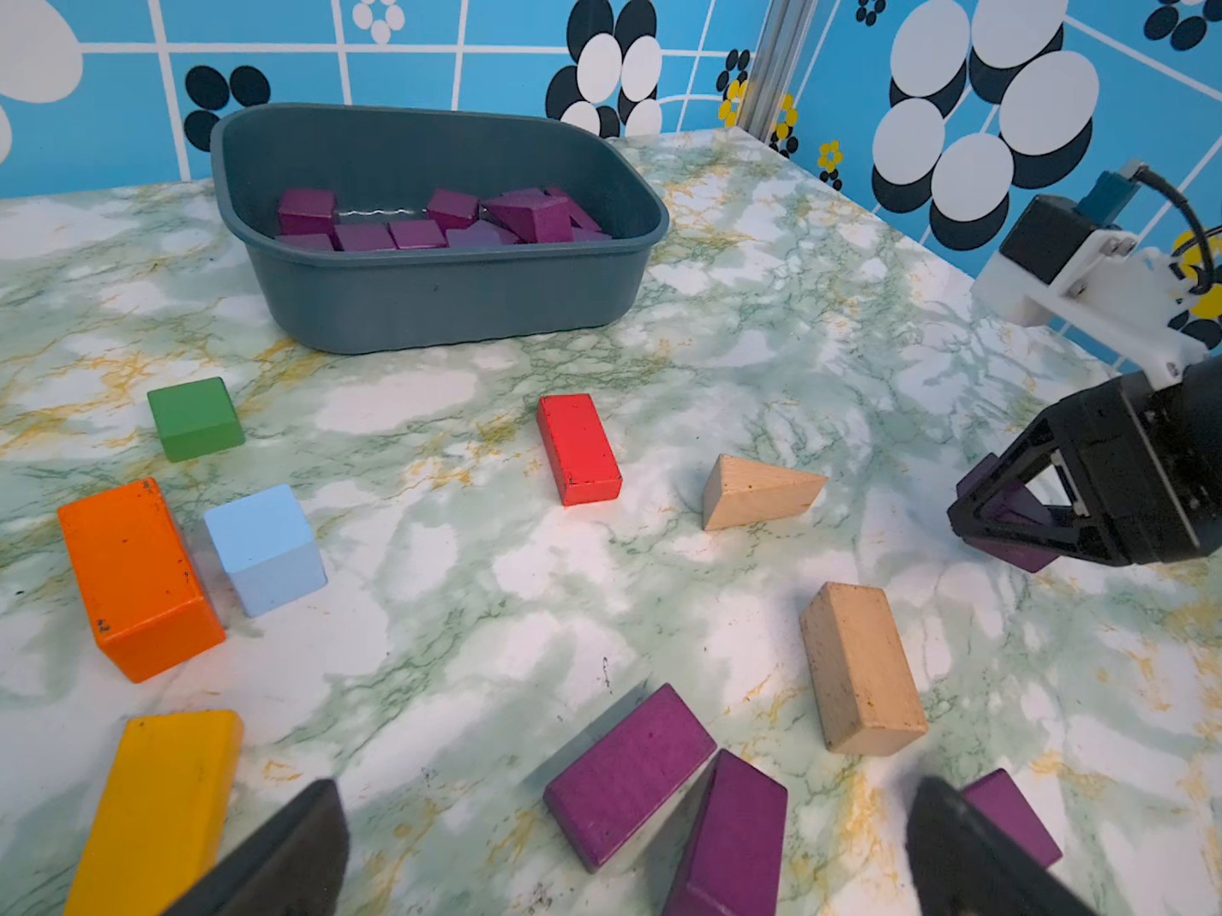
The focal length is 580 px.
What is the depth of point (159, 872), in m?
0.159
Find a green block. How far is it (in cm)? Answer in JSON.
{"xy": [196, 419], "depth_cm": 25.6}
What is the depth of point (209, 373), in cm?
29.3
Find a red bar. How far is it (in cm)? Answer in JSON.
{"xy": [567, 419], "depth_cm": 30.7}
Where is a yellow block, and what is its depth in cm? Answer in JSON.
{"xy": [156, 833], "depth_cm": 16.4}
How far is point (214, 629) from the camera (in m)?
0.206
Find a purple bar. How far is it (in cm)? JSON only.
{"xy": [608, 794], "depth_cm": 19.8}
